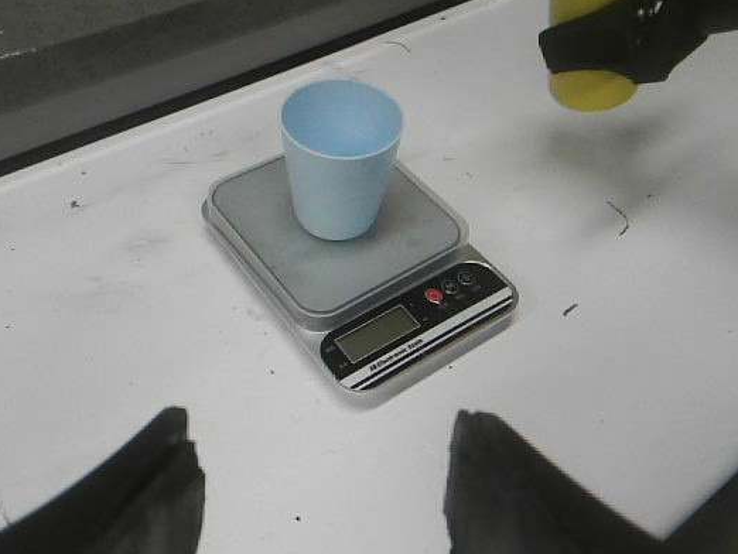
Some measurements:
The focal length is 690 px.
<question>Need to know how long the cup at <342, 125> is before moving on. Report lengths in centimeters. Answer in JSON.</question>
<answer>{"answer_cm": 10.1}</answer>
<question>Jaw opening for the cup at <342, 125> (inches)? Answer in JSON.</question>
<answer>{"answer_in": 2.5}</answer>
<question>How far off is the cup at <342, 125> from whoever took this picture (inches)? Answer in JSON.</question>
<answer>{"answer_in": 17.9}</answer>
